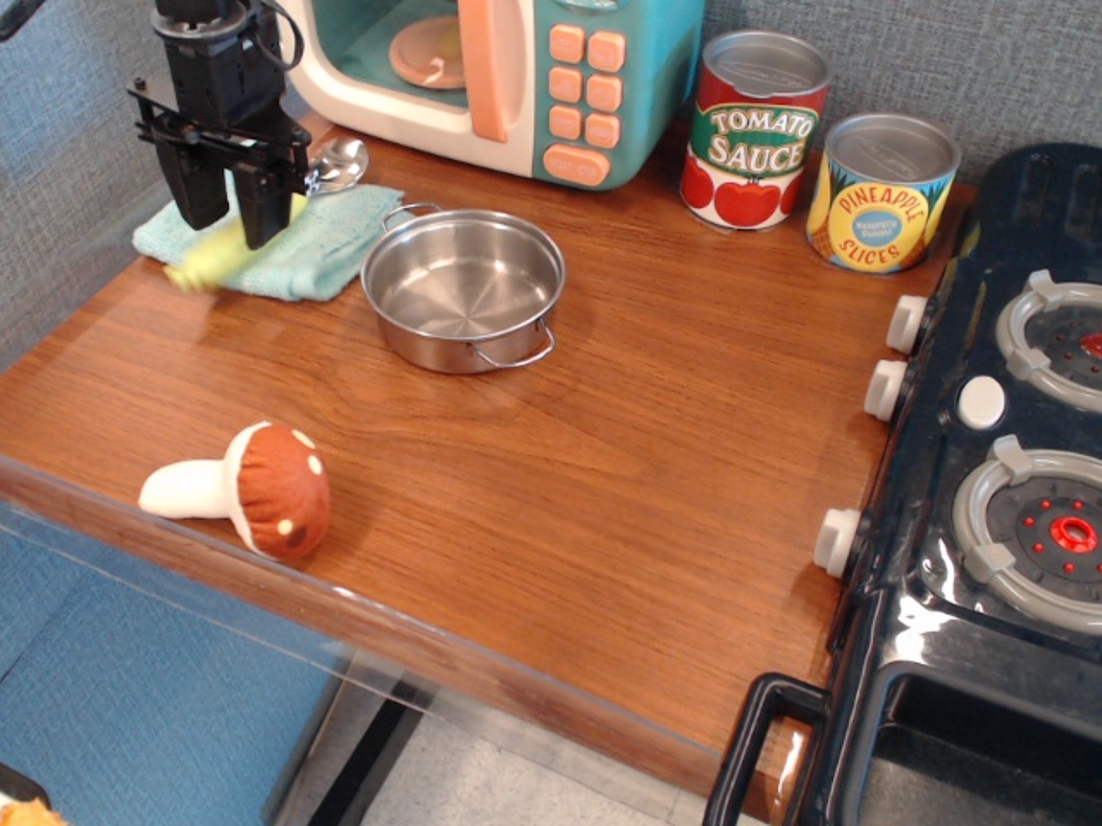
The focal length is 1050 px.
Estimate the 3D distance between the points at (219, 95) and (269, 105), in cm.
3.1
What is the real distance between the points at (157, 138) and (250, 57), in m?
0.065
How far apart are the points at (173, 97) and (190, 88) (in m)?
0.030
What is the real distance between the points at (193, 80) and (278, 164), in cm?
5.1
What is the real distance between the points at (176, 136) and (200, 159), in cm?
1.5
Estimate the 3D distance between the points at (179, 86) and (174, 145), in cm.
3.4
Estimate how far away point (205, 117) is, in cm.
48.5
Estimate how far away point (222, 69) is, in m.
0.468
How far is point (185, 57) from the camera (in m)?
0.467
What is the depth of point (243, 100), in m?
0.487
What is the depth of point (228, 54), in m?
0.467
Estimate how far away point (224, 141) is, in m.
0.509
